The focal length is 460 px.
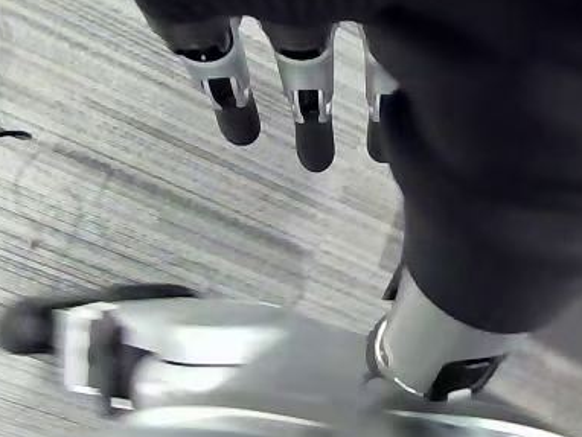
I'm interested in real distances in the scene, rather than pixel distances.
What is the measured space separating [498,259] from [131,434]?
0.090 m

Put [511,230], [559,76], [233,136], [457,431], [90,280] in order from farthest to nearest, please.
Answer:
[90,280] > [233,136] > [457,431] > [511,230] > [559,76]

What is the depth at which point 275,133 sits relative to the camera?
613mm

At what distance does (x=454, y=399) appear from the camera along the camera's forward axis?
0.121 m

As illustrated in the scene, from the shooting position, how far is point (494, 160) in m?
0.061

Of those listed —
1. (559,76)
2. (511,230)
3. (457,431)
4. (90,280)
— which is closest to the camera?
(559,76)

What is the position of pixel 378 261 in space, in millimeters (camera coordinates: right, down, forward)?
(116, 58, 599)

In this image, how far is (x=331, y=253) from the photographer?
58.9 cm

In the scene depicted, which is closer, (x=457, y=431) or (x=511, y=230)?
(x=511, y=230)

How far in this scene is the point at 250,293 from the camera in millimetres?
565

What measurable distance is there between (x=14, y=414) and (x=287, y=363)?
464 millimetres

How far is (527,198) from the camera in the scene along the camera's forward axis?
6.3cm

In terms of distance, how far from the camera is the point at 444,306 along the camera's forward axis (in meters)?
0.090

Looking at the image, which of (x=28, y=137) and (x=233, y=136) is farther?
(x=28, y=137)

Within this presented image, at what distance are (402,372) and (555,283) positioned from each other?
5.6cm

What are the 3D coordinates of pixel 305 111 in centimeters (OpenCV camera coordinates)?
(0.5, -3.6, 15.9)

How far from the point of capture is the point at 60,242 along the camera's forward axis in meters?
0.555

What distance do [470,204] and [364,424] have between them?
0.082 meters

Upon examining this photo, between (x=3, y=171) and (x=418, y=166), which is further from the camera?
(x=3, y=171)

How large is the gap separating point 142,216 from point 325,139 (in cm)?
43.8

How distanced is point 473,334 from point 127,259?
0.516m

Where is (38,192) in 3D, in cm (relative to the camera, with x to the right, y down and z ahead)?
(-27.2, -2.8, 56.3)

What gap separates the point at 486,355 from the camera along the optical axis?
101 mm
